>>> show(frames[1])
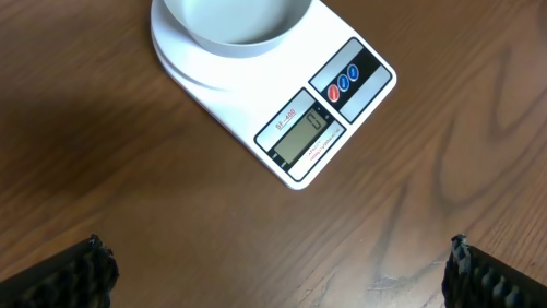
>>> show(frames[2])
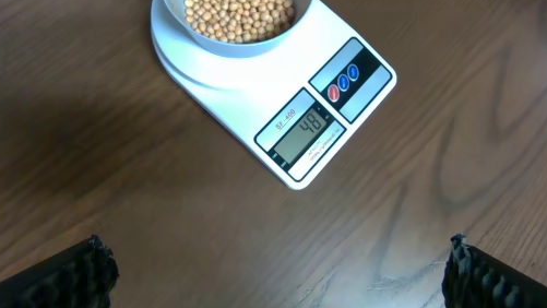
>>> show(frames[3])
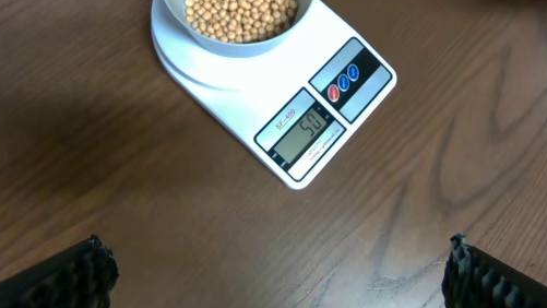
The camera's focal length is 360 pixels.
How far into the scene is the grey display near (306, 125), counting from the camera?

315 millimetres

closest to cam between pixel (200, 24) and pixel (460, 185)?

pixel (200, 24)

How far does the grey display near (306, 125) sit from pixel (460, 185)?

162 millimetres

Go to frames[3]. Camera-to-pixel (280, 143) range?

308 millimetres

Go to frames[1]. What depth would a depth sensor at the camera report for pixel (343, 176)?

328 millimetres

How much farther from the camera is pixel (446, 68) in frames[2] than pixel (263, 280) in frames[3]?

59 millimetres

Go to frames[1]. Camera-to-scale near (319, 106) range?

319 millimetres

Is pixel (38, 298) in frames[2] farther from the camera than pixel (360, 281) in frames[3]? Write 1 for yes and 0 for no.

0

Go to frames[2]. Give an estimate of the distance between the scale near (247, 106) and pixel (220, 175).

66 millimetres

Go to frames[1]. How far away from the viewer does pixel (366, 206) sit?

325 millimetres

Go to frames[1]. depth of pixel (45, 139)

311 millimetres

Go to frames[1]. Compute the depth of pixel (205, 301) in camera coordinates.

297 millimetres

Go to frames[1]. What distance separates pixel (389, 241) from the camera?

320 millimetres

